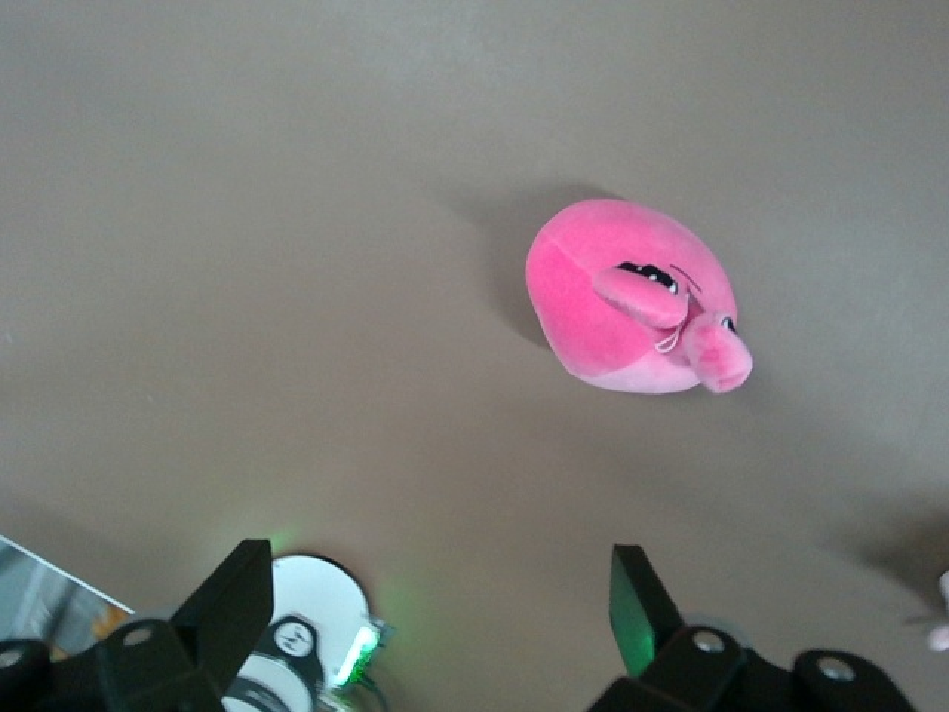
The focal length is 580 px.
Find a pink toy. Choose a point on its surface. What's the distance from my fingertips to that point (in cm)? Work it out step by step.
Where the fingertips would meet: pixel (442, 579), depth ≈ 16.4 cm
Pink toy: pixel (630, 292), depth ≈ 35.7 cm
Forward = object depth - fingertip depth = 35.7 - 16.4 = 19.3 cm
Right of the fingertips ≈ 10.5 cm
Down from the fingertips ≈ -10.5 cm
Distance = √(forward² + right² + down²) = √(19.3² + 10.5² + (-10.5)²) = 24.4 cm
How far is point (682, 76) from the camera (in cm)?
47.2
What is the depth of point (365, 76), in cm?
50.5
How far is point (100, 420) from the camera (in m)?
0.66
